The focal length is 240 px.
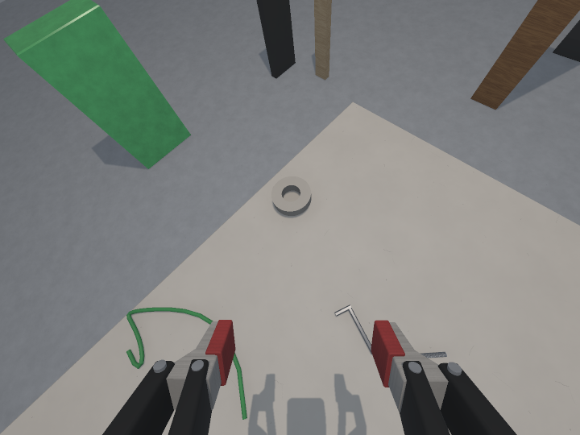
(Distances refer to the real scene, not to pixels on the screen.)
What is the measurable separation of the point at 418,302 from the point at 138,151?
1471 mm

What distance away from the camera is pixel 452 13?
163.2 cm

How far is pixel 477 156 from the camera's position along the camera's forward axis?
3.925 ft

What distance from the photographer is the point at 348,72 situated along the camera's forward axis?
153.1 cm

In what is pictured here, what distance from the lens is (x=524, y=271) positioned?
13.19 inches

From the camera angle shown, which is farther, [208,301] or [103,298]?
[103,298]

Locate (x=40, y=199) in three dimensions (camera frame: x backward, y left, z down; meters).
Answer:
(-1.422, 1.483, -0.108)

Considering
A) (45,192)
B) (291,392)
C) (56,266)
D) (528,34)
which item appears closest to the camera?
(291,392)

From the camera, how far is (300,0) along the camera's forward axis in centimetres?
190.4

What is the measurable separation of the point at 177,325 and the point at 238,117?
138.5 centimetres

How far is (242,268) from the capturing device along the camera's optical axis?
384mm

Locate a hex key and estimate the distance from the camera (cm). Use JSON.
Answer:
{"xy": [357, 324], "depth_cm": 32.9}

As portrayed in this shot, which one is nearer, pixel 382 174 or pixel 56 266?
pixel 382 174

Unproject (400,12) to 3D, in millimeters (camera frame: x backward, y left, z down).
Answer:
(-1700, -787, -1457)

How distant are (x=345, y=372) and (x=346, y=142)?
1.228ft

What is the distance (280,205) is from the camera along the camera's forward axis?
399mm

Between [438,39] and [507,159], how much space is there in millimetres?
952

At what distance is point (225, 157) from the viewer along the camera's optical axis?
1.38m

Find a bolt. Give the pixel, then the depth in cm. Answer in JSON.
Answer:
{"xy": [434, 354], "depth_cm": 30.4}
